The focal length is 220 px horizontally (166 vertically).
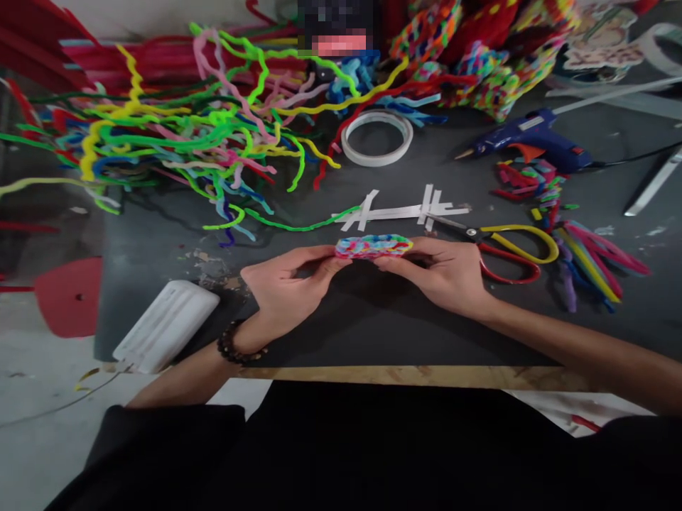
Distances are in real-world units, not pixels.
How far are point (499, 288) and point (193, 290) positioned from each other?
1.256 ft

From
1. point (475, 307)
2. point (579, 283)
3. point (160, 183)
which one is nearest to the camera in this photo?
point (475, 307)

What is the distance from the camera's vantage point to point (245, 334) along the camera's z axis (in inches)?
9.34

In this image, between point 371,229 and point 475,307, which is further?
point 371,229

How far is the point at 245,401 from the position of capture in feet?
3.348

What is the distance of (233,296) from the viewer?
30.6cm

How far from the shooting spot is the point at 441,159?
297 millimetres

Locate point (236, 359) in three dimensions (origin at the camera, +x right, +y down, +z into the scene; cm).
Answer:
(-11.1, 14.6, 23.6)

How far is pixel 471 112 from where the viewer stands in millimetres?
301

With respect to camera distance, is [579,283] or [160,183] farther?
[160,183]

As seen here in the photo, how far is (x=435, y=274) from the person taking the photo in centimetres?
21.4

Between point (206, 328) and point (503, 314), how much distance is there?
35.7cm

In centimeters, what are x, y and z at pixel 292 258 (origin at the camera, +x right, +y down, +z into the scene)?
(-4.4, 0.4, 20.7)

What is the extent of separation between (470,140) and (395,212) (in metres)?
0.157

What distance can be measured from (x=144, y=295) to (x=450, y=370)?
43.4 centimetres

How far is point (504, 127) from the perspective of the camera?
10.50 inches

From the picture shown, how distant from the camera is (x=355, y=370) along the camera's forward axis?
27.9cm

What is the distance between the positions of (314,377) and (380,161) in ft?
1.247

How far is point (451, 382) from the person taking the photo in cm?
26.9

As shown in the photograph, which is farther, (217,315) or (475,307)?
(217,315)

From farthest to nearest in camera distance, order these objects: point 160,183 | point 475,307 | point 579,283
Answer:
point 160,183 > point 579,283 > point 475,307

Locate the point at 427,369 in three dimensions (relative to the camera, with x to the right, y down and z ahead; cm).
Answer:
(10.9, 18.9, 27.2)

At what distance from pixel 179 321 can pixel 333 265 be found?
0.222 meters
